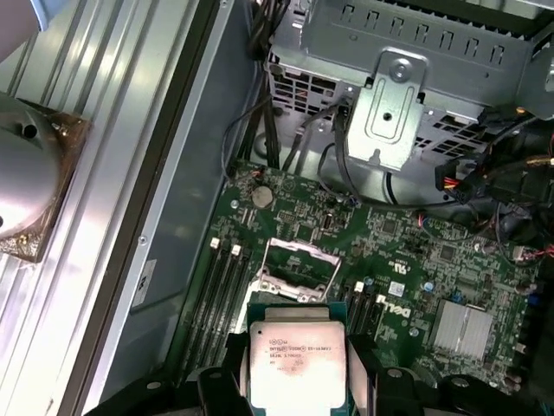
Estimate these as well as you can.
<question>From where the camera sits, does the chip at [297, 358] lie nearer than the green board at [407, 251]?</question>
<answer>yes</answer>
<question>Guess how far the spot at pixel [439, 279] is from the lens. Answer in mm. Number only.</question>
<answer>317</answer>
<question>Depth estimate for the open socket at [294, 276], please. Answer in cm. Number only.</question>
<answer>32.2</answer>
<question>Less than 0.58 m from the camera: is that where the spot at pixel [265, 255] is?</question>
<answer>yes</answer>
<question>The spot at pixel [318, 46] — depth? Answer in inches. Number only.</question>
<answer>10.0</answer>
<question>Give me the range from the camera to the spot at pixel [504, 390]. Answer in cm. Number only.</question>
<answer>30.7</answer>
